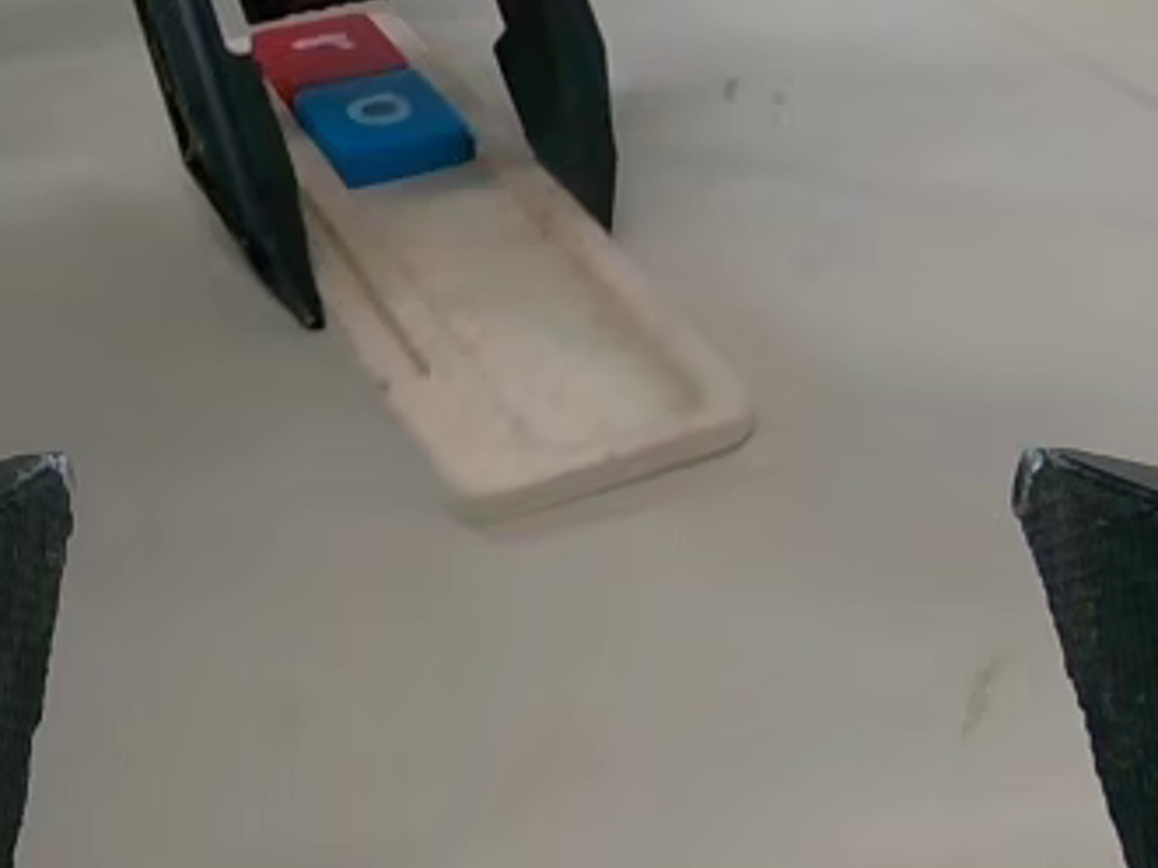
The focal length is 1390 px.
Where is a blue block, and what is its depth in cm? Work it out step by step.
Location: (386, 127)
Edges: (317, 141), (454, 111)
Apparent size = √((454 - 317)² + (141 - 111)²) = 140 px
Physical size ≈ 3.2 cm
Depth = focal length · physical size / apparent size = 1390 · 3.2 / 140 = 31.8 cm
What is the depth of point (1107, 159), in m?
0.321
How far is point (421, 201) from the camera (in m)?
0.292
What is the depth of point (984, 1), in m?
0.388
